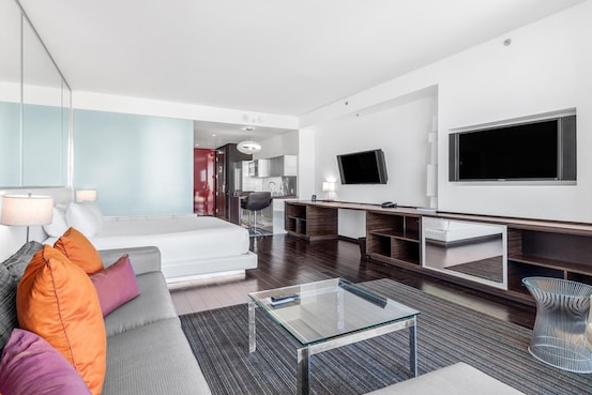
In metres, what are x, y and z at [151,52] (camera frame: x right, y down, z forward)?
(-1.68, -1.68, 3.47)

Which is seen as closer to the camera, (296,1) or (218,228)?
(296,1)

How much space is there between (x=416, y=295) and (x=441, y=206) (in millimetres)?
1334

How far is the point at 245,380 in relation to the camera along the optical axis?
1.78 meters

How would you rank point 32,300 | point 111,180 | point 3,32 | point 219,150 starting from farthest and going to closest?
point 219,150
point 111,180
point 3,32
point 32,300

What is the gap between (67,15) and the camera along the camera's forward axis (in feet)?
8.88

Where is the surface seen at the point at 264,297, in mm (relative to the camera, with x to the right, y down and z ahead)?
(-216, 682, 2139)

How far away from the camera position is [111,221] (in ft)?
15.0

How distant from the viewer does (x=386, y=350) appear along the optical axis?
211 centimetres

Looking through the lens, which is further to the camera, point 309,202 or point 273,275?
point 309,202

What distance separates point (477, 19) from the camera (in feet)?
9.49

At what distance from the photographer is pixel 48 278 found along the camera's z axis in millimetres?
981

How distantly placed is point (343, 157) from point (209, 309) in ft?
13.0

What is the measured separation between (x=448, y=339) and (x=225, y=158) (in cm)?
850

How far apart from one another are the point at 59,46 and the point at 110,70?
0.70 meters

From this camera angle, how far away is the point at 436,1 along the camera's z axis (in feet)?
8.47

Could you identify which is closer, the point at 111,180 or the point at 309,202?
the point at 111,180

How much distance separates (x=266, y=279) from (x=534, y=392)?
246cm

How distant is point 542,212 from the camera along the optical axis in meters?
3.00

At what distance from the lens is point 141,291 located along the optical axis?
77.7 inches

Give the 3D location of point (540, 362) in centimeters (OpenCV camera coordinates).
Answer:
(148, 100, 195)

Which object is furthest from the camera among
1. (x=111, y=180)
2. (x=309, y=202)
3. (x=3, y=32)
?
(x=309, y=202)

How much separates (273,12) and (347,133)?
3.54 metres
